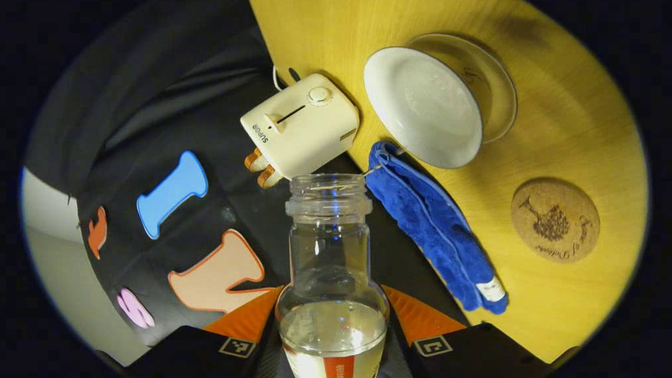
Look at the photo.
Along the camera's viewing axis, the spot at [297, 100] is two hundred eighty-six millimetres out.
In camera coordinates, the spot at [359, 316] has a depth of seventy-five millimetres.
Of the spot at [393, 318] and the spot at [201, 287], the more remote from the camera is the spot at [201, 287].
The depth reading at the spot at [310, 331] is seventy-two millimetres.
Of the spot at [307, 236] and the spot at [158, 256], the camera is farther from the spot at [158, 256].
